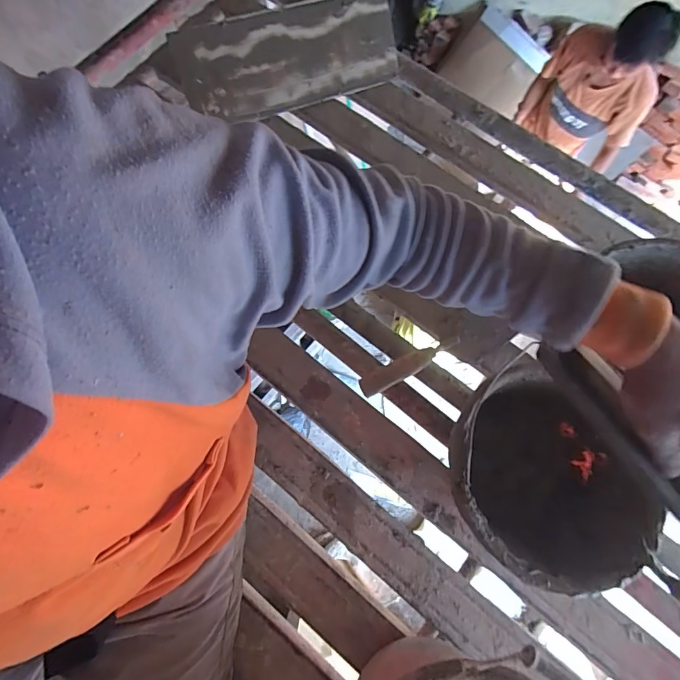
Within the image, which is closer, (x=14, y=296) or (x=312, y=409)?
(x=14, y=296)

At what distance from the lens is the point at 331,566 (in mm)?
574

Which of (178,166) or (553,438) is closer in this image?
(178,166)

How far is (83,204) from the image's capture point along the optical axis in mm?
125

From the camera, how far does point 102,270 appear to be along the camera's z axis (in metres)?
0.133

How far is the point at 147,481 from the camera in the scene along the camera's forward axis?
0.738 feet

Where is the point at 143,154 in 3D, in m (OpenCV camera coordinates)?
(-0.072, -0.068, 0.142)

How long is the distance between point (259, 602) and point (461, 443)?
14.43 inches

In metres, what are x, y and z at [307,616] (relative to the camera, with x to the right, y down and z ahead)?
(-0.044, 0.376, 0.555)

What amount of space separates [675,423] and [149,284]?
1.188ft

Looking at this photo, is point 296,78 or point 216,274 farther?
point 296,78

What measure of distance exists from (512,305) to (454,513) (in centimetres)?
39.2

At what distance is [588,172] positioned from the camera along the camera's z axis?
2.430ft

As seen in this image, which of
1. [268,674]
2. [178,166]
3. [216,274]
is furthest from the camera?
[268,674]

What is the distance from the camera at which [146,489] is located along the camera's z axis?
0.748ft

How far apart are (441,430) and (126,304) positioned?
55.6 centimetres

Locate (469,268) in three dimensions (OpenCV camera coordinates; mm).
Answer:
(100, -56, 311)

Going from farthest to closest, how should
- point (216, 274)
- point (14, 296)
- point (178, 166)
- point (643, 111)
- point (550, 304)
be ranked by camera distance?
point (643, 111) > point (550, 304) > point (216, 274) > point (178, 166) > point (14, 296)

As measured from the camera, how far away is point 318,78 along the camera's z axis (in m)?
0.738

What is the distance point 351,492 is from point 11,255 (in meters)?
0.550

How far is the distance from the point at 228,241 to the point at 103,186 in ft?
0.168

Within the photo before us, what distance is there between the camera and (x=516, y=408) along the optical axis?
0.613 meters

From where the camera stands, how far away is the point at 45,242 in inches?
4.82
